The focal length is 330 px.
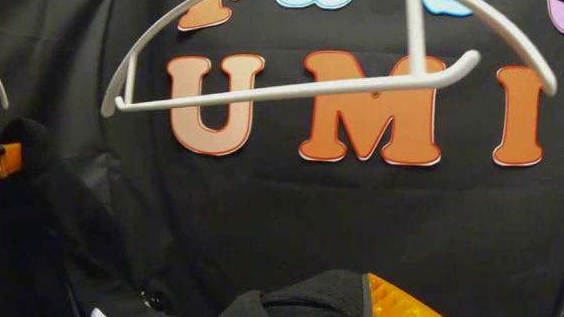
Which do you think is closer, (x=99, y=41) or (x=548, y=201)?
(x=548, y=201)

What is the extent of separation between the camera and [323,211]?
2.848ft

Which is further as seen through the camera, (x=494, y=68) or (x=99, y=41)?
(x=99, y=41)

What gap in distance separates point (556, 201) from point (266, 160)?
2.826ft

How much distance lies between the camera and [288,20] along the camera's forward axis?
88.5 cm

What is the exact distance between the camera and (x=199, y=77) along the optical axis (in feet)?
3.112

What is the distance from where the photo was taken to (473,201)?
0.739 m

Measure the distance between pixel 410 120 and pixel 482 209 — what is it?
34.6 centimetres

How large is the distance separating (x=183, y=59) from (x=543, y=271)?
1.335 m

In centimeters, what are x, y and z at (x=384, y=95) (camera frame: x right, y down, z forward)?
(27.7, -19.4, 82.3)

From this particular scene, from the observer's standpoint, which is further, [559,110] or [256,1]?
[256,1]

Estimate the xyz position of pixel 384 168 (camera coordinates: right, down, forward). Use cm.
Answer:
(27.0, 3.3, 81.9)

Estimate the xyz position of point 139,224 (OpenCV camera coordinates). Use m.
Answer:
(-0.517, 0.273, 1.048)

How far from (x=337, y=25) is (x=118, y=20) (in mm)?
772

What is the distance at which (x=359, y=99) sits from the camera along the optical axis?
2.770 feet

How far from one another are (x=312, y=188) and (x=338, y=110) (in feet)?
0.836

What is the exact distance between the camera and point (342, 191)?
2.794 feet

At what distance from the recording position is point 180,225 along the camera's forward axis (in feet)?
3.374

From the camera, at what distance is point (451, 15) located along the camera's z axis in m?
0.734

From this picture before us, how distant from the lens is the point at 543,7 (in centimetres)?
61.8

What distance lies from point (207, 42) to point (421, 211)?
0.850 m
